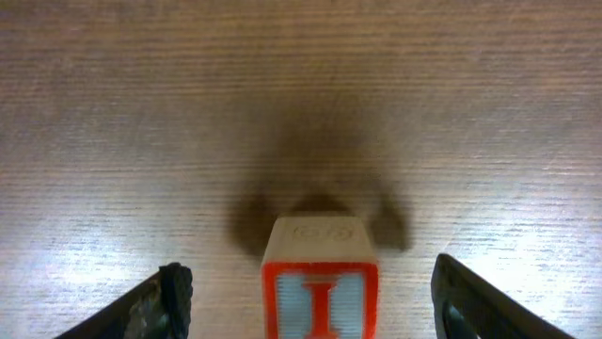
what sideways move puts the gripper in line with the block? Right 0.6 cm
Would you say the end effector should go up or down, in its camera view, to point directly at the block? Up
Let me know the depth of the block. 7.8 cm
